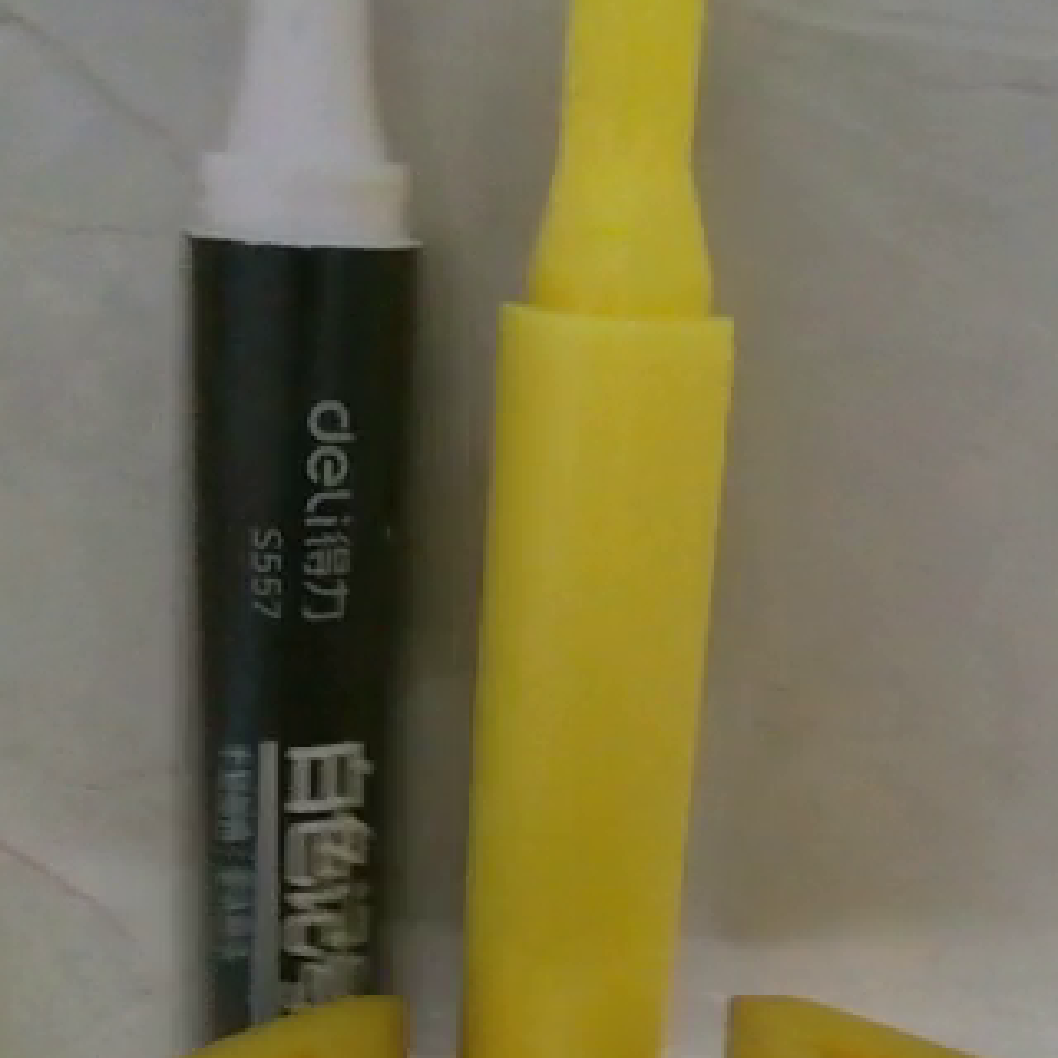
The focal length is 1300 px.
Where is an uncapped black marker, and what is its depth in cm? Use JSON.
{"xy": [299, 639], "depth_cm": 8.5}
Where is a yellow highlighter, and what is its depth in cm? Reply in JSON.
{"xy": [590, 772], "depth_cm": 7.8}
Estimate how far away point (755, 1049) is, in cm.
8.0
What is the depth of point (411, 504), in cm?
9.4
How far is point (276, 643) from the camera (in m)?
0.09
